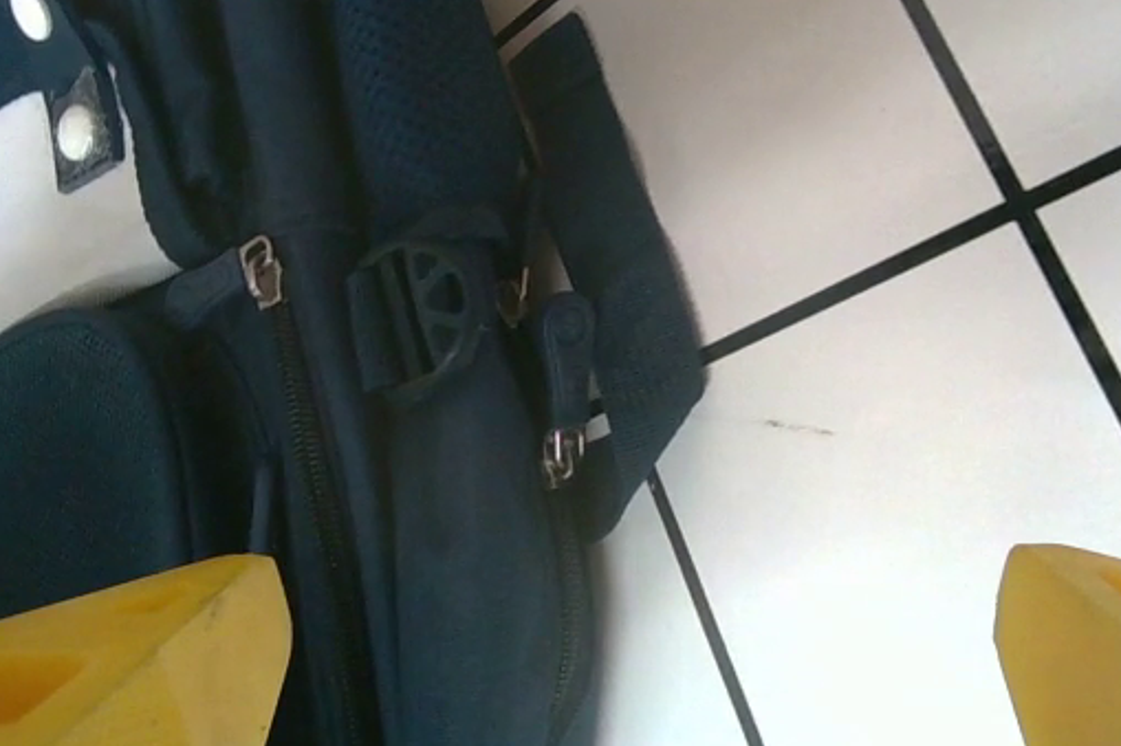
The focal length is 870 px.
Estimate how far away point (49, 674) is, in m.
0.07
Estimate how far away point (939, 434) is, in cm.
17.1
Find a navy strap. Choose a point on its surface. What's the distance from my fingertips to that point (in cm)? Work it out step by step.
Where the fingertips would meet: at (639, 596), depth ≈ 9.3 cm
Navy strap: at (604, 223), depth ≈ 21.3 cm
Forward = object depth − fingertip depth = 21.3 − 9.3 = 12.0 cm
Right of the fingertips ≈ -0.6 cm
Down from the fingertips ≈ -4.7 cm
Distance = √(forward² + right² + down²) = √(12.0² + (-0.6)² + (-4.7)²) = 12.9 cm
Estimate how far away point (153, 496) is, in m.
0.19
